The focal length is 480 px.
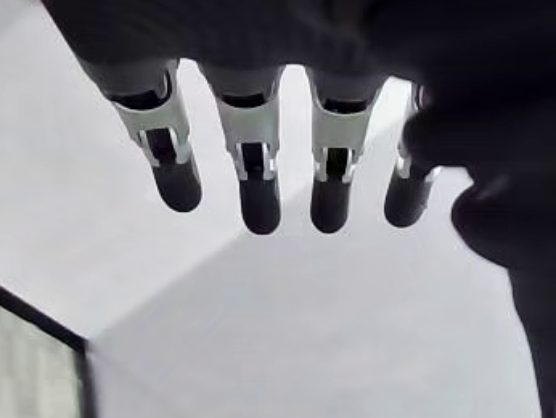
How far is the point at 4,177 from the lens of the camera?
1142mm

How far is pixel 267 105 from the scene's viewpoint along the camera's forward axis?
0.571 ft

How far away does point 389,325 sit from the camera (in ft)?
3.47

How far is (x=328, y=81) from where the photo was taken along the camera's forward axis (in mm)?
122

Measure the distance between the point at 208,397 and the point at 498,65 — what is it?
1247mm

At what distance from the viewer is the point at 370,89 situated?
124mm

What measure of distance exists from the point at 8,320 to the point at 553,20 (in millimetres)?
1414

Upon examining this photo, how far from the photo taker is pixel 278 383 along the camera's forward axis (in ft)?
3.64

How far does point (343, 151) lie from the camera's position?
0.16 m

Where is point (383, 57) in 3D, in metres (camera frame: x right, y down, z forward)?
(0.016, -0.022, 0.076)

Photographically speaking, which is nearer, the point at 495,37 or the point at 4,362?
the point at 495,37

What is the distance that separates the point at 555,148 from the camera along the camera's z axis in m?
0.06

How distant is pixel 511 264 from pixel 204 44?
0.07 m

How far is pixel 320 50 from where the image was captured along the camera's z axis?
95 mm

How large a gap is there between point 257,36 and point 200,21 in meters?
0.01

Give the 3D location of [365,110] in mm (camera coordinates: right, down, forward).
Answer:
(25, -27, 140)

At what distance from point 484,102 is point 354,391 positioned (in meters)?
1.01

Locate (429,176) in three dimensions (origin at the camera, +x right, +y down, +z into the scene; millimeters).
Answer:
(50, -11, 158)

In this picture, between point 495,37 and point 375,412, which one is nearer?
point 495,37

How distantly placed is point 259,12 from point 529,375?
0.93 meters
